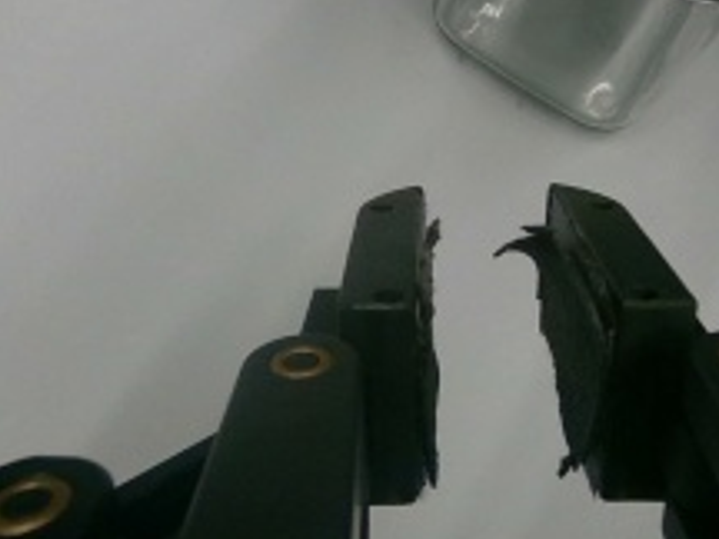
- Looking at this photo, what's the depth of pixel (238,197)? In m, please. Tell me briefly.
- From the lens, pixel (238,197) is about 0.198 metres away.
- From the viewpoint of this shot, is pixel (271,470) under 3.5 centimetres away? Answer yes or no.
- No.
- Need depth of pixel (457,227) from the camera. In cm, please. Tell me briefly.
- The estimated depth of pixel (457,227) from the camera is 19.8 centimetres.
